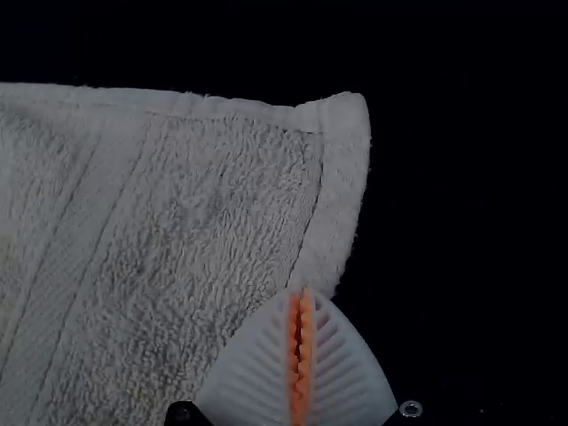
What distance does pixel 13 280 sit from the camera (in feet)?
0.434

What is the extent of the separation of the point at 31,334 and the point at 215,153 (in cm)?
7.9

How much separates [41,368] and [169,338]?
0.146 ft

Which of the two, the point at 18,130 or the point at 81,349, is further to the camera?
the point at 18,130

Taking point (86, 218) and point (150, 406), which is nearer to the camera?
point (150, 406)

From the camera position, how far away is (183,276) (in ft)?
0.410

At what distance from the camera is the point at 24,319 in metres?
0.127

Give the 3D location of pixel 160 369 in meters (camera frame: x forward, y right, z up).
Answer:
(0.116, -0.033, -0.038)

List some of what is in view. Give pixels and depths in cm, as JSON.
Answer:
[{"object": "towel", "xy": [196, 223], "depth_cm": 13.0}]

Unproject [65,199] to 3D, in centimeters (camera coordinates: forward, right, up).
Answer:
(14.0, -7.1, 0.7)

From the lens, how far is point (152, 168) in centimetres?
13.9

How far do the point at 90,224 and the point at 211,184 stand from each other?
0.040 metres

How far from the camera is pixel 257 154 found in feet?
0.441

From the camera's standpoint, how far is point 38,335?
0.124 m

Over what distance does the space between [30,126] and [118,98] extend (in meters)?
0.036

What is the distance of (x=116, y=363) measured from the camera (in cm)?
11.8

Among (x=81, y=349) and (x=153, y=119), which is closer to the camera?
(x=81, y=349)

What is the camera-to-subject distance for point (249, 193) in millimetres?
131
